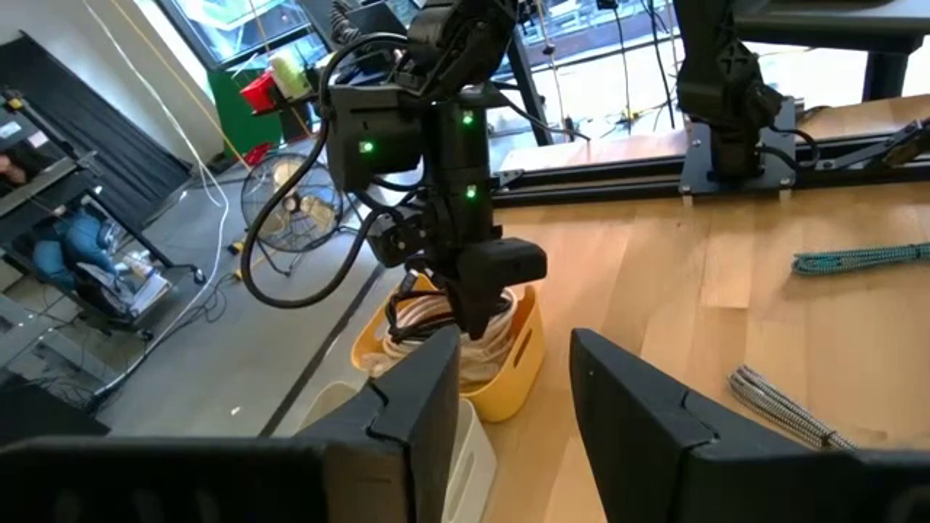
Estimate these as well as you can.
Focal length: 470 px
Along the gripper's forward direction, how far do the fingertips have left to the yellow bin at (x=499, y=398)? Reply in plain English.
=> Counting only the direction the gripper points, the yellow bin at (x=499, y=398) is ahead of the jaw tips by 289 mm.
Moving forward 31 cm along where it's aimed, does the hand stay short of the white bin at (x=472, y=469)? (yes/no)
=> No
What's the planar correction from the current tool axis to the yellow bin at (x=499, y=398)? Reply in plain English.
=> To center the yellow bin at (x=499, y=398) on the tool axis, the gripper moves 18 mm to the right and 221 mm down.
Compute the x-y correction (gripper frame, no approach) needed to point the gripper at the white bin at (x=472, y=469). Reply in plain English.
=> To line the gripper up with the white bin at (x=472, y=469) in its own frame, it should move 8 mm to the left and 253 mm down.
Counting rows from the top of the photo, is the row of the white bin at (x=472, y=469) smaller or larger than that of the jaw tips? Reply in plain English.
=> The row number is larger for the white bin at (x=472, y=469).
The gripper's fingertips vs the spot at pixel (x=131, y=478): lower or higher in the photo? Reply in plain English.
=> The gripper's fingertips are higher in the photo.
